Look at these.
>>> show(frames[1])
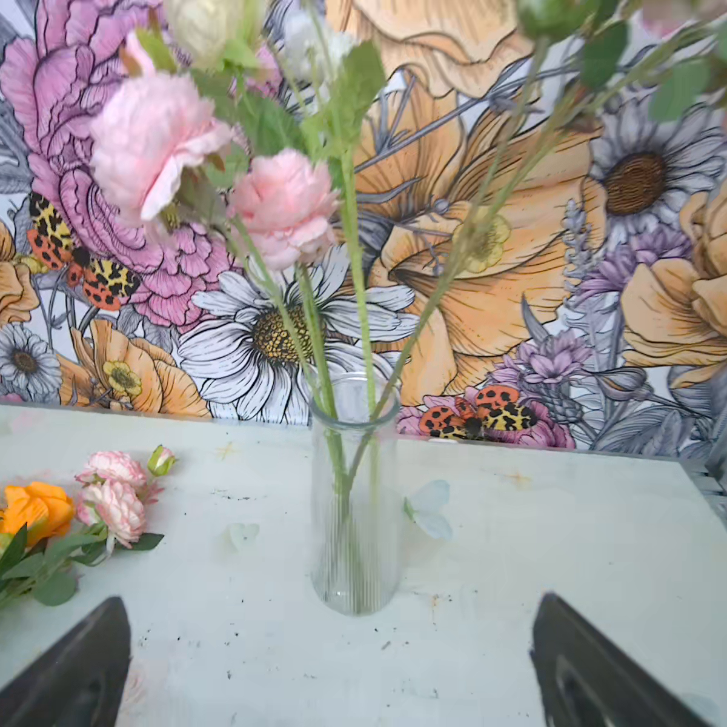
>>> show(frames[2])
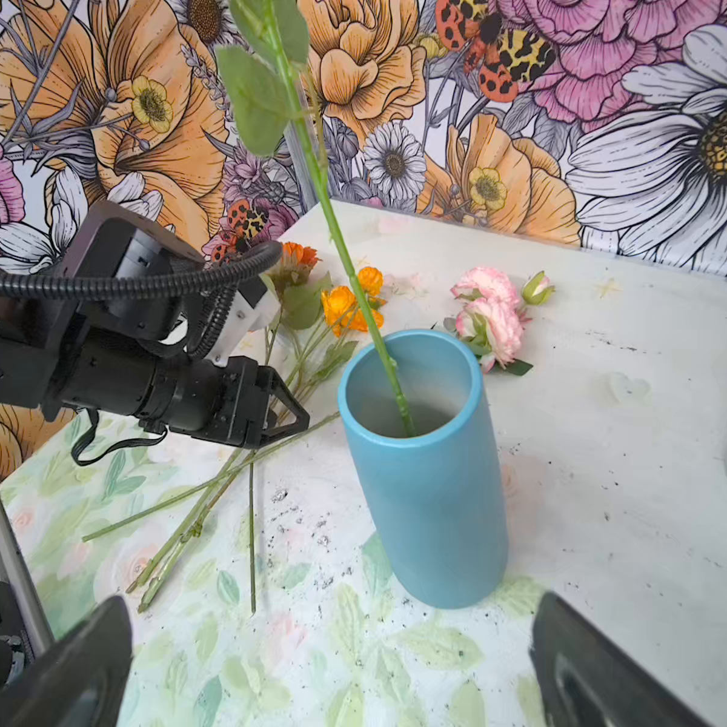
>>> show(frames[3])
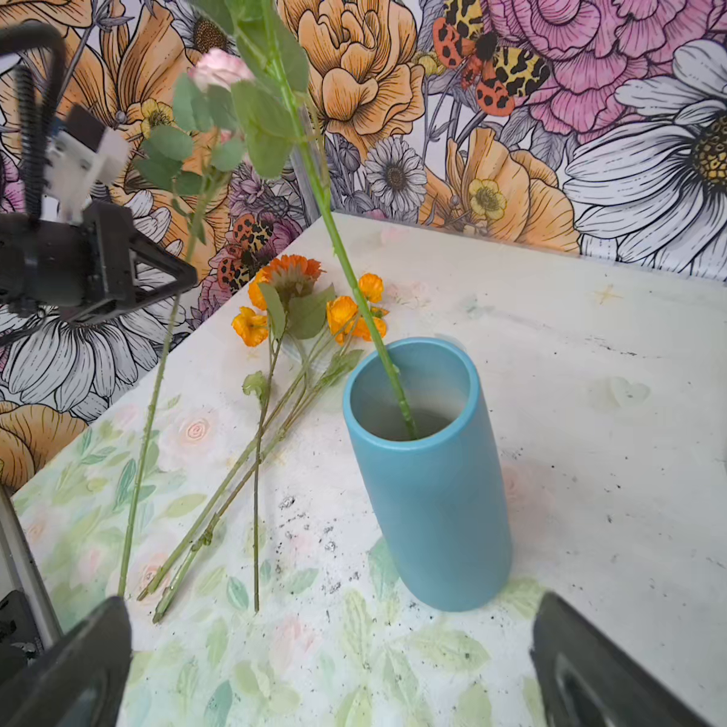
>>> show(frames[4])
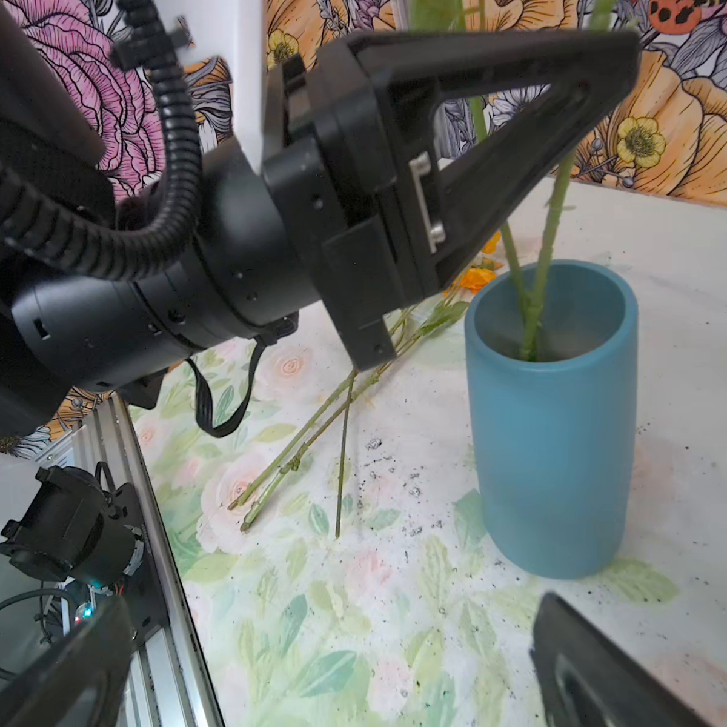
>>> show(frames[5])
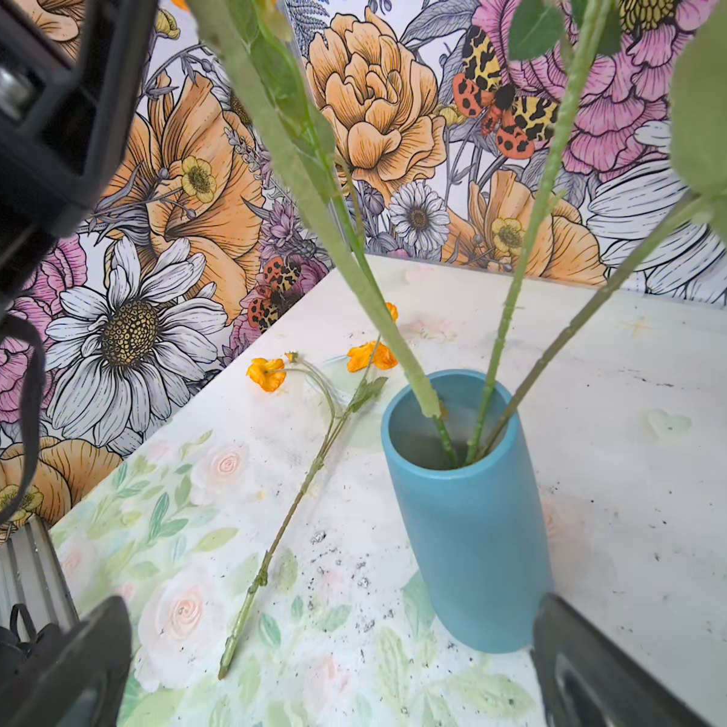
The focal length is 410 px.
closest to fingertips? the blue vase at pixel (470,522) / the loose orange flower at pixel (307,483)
the blue vase
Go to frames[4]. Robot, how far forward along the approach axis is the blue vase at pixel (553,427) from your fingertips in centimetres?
9.9 cm
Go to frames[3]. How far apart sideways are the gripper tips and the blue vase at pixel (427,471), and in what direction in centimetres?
right: 4.9 cm
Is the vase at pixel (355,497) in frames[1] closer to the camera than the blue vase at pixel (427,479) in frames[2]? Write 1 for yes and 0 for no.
0
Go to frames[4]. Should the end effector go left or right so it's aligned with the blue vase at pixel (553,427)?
right
